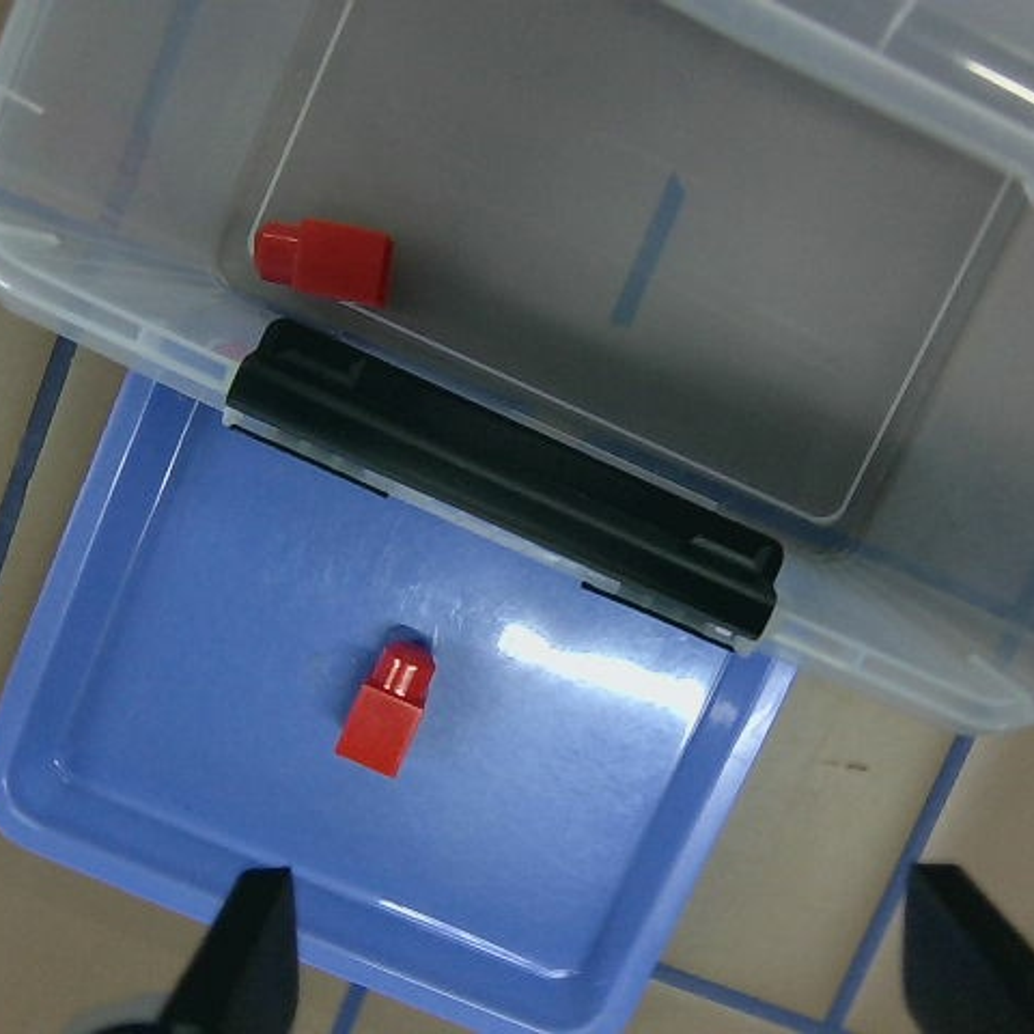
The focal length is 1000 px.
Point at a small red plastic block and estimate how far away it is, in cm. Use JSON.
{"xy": [328, 259], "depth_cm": 42.6}
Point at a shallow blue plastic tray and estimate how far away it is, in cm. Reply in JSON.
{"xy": [505, 884], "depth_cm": 50.3}
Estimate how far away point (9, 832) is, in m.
0.469
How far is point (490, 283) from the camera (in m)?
0.460
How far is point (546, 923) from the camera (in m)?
0.506
